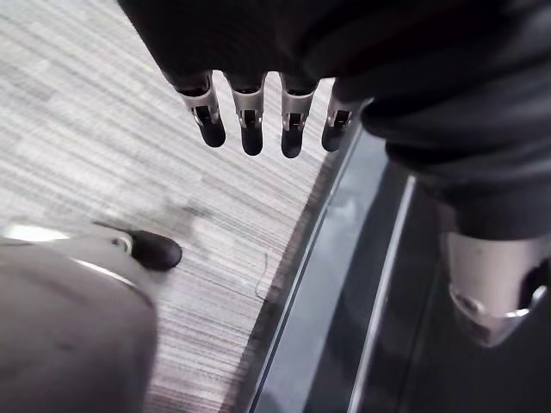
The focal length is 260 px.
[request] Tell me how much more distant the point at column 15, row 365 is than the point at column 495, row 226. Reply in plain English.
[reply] The point at column 15, row 365 is more remote from the camera than the point at column 495, row 226 by 0.039 metres.
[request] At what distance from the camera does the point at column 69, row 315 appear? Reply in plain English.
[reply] From the lens, the point at column 69, row 315 is about 0.148 metres away.
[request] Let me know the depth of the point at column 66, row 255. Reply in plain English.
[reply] The distance from the camera to the point at column 66, row 255 is 0.211 metres.
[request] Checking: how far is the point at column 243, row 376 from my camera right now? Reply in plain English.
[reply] Seen from the camera, the point at column 243, row 376 lies at a depth of 0.579 metres.
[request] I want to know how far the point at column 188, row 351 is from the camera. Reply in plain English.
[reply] The point at column 188, row 351 sits 0.543 metres from the camera.
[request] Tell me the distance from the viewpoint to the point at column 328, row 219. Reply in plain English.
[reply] The point at column 328, row 219 appears at a camera distance of 0.539 metres.
